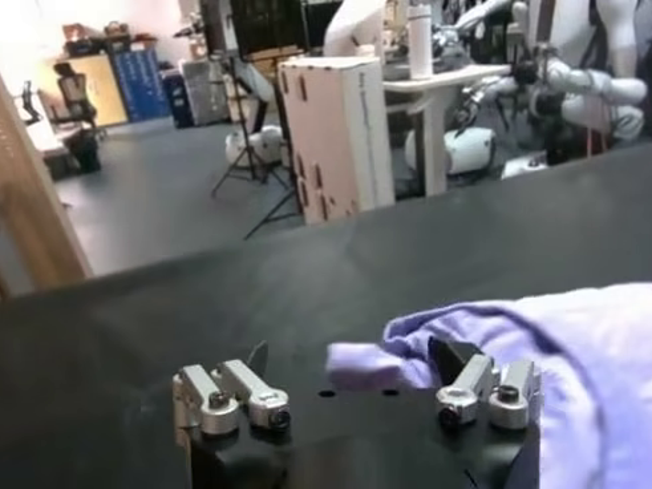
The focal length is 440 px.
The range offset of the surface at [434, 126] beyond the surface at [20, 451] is 1.2 m.
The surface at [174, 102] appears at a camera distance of 6.0 m.
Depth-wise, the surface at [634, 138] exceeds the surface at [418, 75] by 0.7 m.
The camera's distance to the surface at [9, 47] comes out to 5.1 m.
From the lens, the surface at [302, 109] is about 1.5 m away.
